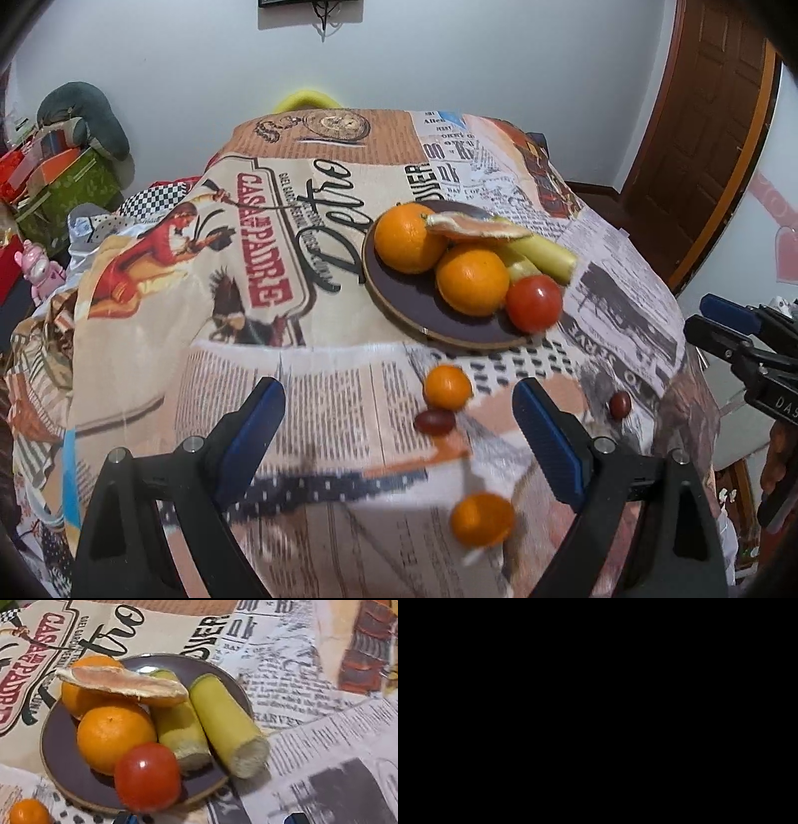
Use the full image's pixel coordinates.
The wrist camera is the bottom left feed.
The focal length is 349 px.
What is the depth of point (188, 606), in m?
0.521
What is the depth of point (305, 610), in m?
0.461
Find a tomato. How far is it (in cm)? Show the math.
Pixel: (147, 777)
Edge pixels: (138, 745), (156, 812)
Apparent size = √((156 - 138)² + (812 - 745)²) = 69 px
Actual size ≈ 4.6 cm
Depth = focal length × actual size / apparent size = 349 × 4.6 / 69 = 23.3 cm
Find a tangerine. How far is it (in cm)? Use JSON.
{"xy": [30, 819], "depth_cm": 23.3}
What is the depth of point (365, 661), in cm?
37.8
